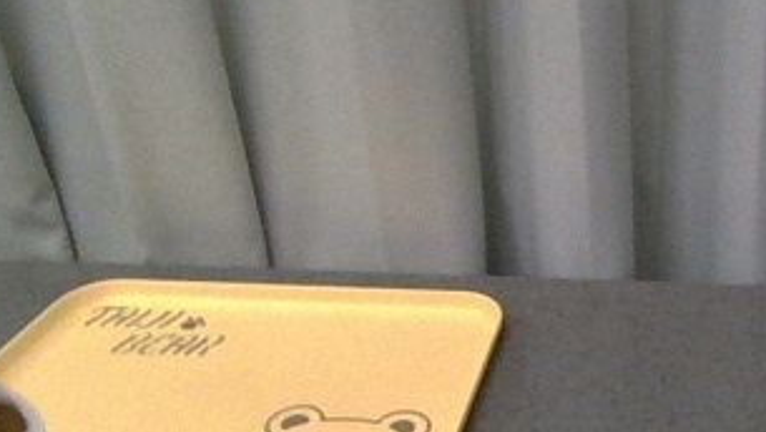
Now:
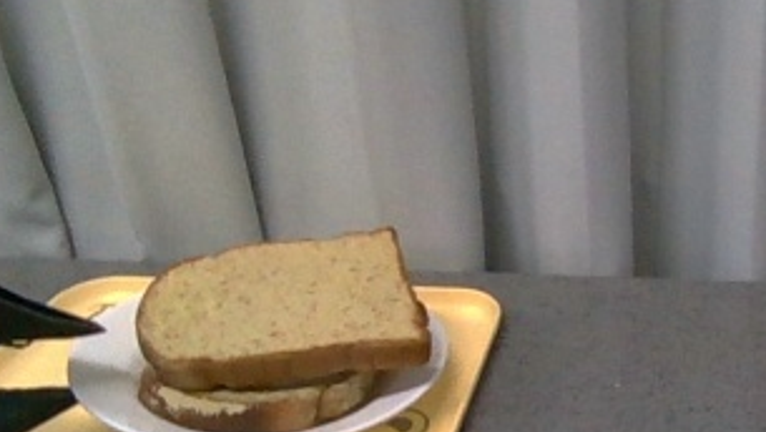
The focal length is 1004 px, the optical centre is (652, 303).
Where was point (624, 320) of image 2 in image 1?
[625, 322]
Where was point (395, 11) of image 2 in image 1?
[397, 14]
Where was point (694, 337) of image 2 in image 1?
[695, 340]
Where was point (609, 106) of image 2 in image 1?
[610, 109]
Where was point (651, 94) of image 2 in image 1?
[652, 97]
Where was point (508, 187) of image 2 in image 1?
[509, 189]
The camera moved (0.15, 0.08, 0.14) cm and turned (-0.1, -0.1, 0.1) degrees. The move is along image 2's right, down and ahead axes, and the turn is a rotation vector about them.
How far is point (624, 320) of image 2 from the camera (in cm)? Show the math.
Same point in image 1: (625, 322)
Lens distortion: small
With the camera's turn undone = (625, 322) rotated by (0.1, 0.1, -0.1) degrees = (627, 320)
Parallax in x = 627 - 624 = 3 px, too small to triangulate
Estimated depth ≈ 68.3 cm
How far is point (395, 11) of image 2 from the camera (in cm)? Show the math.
Same point in image 1: (397, 14)
Lens distortion: small
With the camera's turn undone = (397, 14) rotated by (0.1, 0.1, -0.1) degrees = (398, 13)
Parallax in x = 398 - 395 = 3 px, too small to triangulate
Estimated depth ≈ 63.6 cm
